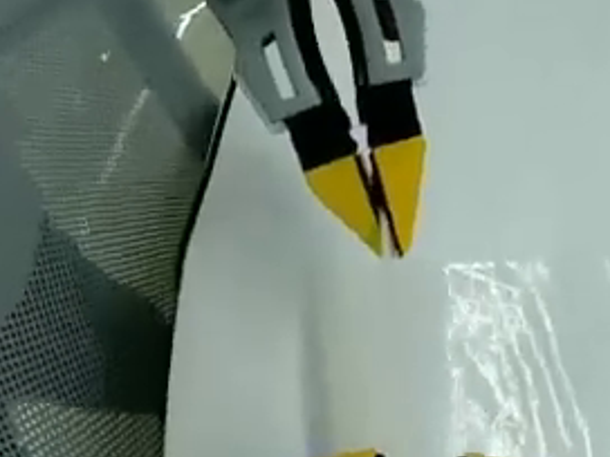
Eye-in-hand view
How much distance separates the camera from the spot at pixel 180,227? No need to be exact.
12 in from the camera.
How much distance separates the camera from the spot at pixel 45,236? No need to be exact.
9 in from the camera.
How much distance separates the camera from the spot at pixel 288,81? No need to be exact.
7 in from the camera.
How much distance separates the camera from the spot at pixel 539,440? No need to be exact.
7 in from the camera.
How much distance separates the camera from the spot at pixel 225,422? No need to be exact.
8 in from the camera.
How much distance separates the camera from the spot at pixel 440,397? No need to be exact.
8 in from the camera.
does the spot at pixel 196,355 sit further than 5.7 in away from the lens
Yes.
